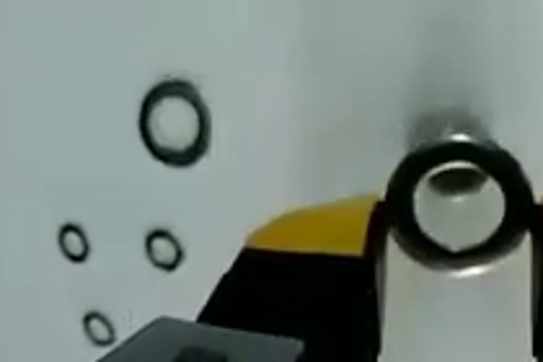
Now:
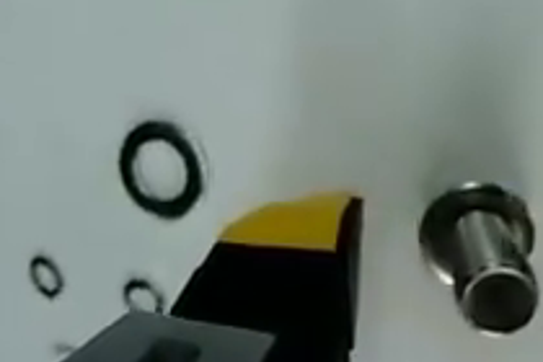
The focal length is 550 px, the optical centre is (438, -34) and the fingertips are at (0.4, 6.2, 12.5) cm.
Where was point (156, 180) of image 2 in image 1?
[172, 132]
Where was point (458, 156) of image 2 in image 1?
[438, 113]
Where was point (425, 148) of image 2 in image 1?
[407, 105]
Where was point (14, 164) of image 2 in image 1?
[41, 140]
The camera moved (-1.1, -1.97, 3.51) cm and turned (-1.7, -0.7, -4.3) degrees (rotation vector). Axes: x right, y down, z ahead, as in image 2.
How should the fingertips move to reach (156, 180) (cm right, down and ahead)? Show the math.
Match in image 1: (172, 132)
Lens distortion: too large to triangulate
Depth by eye ≈ 16.5 cm
Right of the camera ≈ -9.9 cm
Down from the camera ≈ 7.6 cm
From the fingertips = (right, down, depth) − fingertips = (-9.9, 7.6, 16.5) − (0.4, 6.2, 12.5) = (-10.3, 1.4, 4.0) cm
Between the fingers? no
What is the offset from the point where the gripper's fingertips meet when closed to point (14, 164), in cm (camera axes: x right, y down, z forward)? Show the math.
Match in image 1: (41, 140)
Lens distortion: too large to triangulate
Depth by eye ≈ 16.2 cm
Right of the camera ≈ -17.2 cm
Down from the camera ≈ 8.0 cm
From the fingertips = (right, down, depth) − fingertips = (-17.2, 8.0, 16.2) − (0.4, 6.2, 12.5) = (-17.6, 1.8, 3.7) cm
Between the fingers? no
